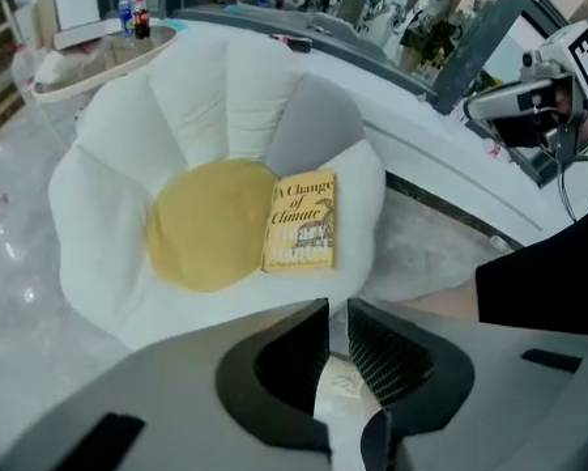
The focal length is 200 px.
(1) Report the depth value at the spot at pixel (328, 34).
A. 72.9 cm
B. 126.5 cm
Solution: A
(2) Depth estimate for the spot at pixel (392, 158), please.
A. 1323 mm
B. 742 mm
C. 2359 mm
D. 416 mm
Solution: B
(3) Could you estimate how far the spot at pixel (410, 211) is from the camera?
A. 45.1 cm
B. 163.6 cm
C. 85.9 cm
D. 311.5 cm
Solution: C
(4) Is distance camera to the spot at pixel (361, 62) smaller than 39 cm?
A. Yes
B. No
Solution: B
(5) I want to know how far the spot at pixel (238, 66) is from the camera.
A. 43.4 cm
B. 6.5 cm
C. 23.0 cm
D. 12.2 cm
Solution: A
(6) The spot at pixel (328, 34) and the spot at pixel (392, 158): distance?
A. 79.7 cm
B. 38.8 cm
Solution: A
